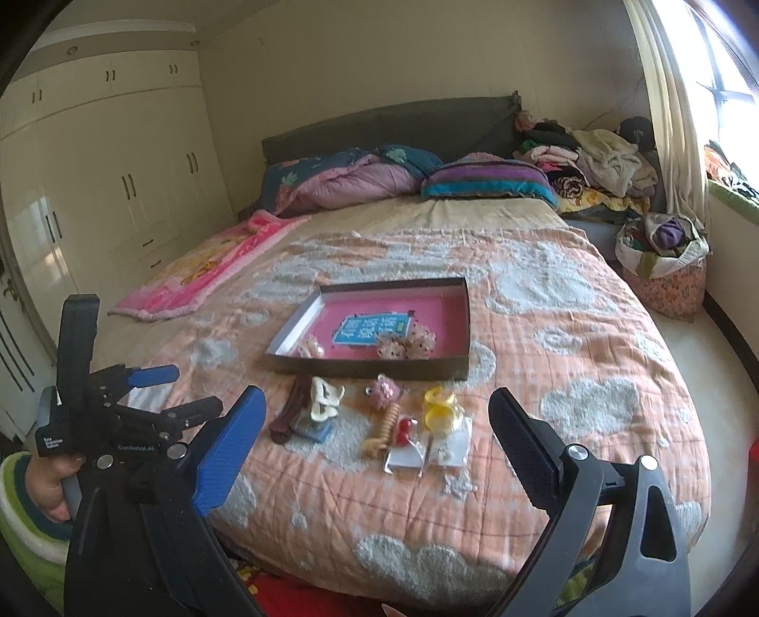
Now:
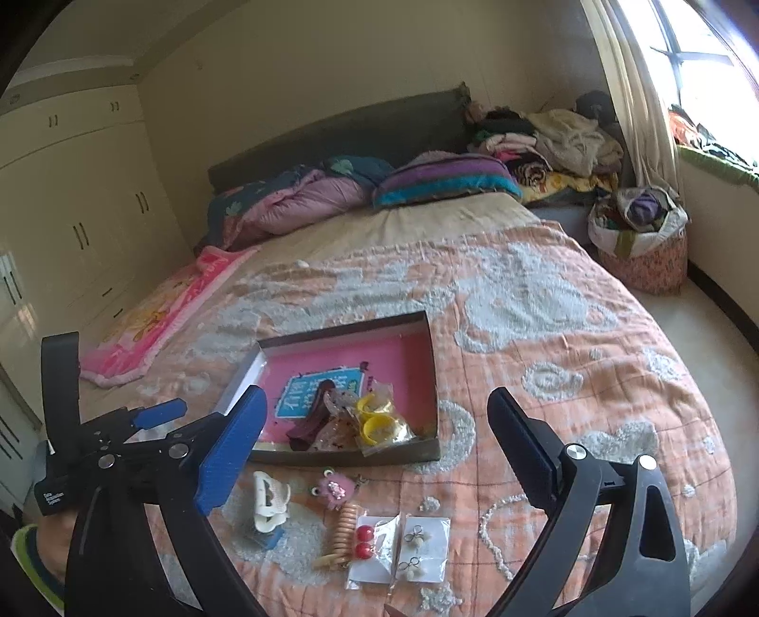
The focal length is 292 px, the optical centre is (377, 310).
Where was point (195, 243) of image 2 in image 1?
[243, 207]
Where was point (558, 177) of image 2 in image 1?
[594, 194]
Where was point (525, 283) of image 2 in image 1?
[547, 272]
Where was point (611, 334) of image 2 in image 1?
[610, 317]
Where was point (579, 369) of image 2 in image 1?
[580, 335]
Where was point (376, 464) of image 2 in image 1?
[417, 379]
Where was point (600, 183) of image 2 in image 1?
[632, 205]
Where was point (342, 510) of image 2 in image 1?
[387, 408]
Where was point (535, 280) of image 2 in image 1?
[555, 271]
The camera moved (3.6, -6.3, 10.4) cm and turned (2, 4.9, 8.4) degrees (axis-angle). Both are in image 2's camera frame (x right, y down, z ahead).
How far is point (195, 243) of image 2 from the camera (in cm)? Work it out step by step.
In image 1: (243, 207)
Lens distortion: too large to triangulate
Depth by eye ≈ 254.3 cm
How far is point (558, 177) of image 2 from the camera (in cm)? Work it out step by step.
In image 1: (594, 194)
Lens distortion: too large to triangulate
Depth by eye ≈ 123.5 cm
